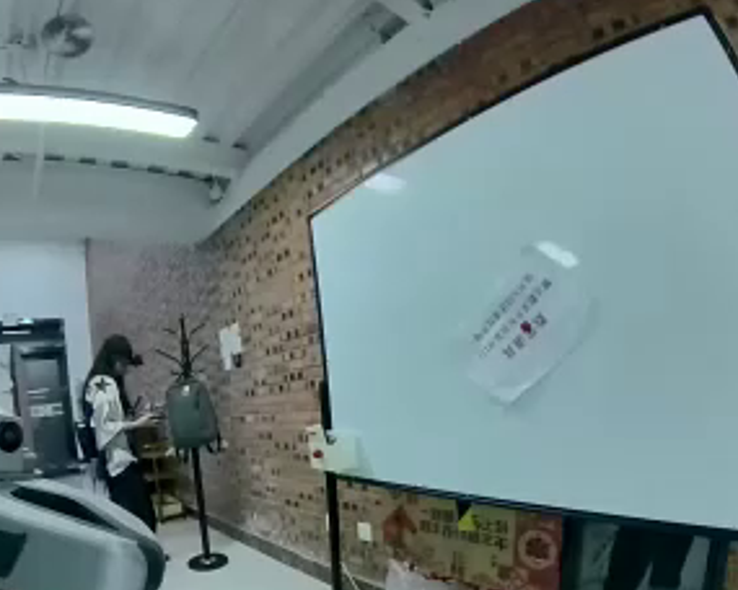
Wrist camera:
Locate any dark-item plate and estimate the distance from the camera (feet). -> I can't see the dark-item plate here.
What depth does the camera see the sheet @ column 526, row 322 at? Reply in plain English. -> 2.8 feet.
Next: the surface at column 415, row 117 or the surface at column 97, row 143, which is closer to the camera? Reply in plain English. -> That would be the surface at column 415, row 117.
